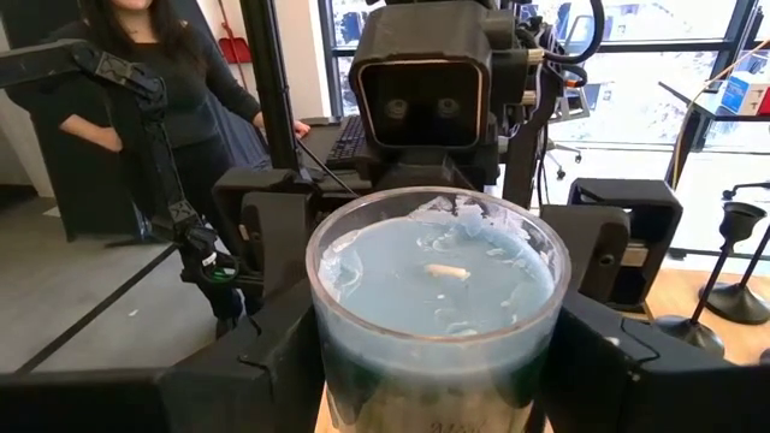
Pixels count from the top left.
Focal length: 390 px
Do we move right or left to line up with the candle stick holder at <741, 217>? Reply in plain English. To grasp the candle stick holder at <741, 217>, the jaws have to slide right.
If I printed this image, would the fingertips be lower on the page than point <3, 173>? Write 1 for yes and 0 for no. 1.
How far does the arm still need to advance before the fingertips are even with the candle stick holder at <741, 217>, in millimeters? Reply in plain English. The forward offset of the candle stick holder at <741, 217> from the gripper's fingertips along the approach axis is 238 millimeters.
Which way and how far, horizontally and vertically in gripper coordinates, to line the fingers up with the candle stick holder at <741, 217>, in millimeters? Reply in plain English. In the gripper's own frame, pointing the fingers straight at the candle stick holder at <741, 217> calls for a shift of 312 millimeters right and 69 millimeters down.
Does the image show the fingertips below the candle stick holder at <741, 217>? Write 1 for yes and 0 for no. 1.
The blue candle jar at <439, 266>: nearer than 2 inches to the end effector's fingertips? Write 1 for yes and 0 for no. 1
